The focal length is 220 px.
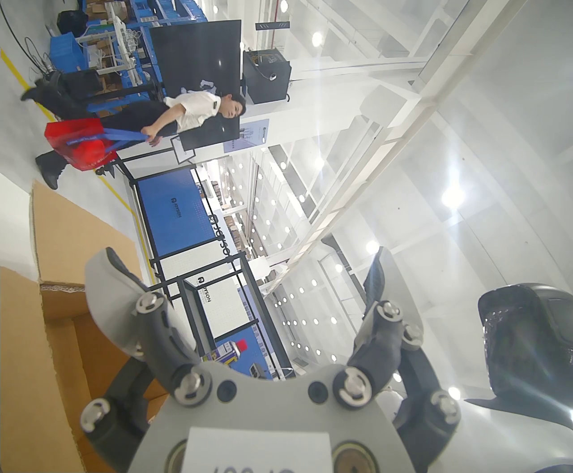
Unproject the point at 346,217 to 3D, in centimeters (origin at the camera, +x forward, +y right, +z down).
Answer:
(577.7, 197.2, -63.1)

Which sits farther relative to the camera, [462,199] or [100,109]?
[462,199]

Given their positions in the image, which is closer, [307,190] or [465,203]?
[465,203]

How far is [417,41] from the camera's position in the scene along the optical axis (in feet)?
11.47

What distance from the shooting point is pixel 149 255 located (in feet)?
10.48

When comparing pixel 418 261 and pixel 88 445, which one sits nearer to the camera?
pixel 88 445

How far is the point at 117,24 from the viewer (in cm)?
200.6

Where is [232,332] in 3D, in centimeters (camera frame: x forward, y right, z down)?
(299.1, -58.0, 128.9)

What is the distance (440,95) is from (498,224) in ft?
8.80

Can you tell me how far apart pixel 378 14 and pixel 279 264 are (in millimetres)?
5935

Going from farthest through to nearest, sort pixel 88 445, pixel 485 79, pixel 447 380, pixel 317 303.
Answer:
1. pixel 317 303
2. pixel 447 380
3. pixel 485 79
4. pixel 88 445

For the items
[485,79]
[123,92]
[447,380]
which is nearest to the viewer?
[123,92]

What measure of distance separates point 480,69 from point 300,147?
3498 millimetres

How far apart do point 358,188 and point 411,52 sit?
2699 mm

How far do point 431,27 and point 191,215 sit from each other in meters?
5.18

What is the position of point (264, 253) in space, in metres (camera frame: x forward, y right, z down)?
(6.274, -0.263, 0.377)

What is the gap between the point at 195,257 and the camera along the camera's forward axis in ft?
10.86

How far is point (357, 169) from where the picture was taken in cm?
462.0

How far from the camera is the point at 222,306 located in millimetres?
3105

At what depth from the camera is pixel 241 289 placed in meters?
3.29

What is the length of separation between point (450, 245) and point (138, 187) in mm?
5913

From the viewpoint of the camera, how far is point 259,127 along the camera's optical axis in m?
3.54

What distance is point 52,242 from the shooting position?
0.23 meters
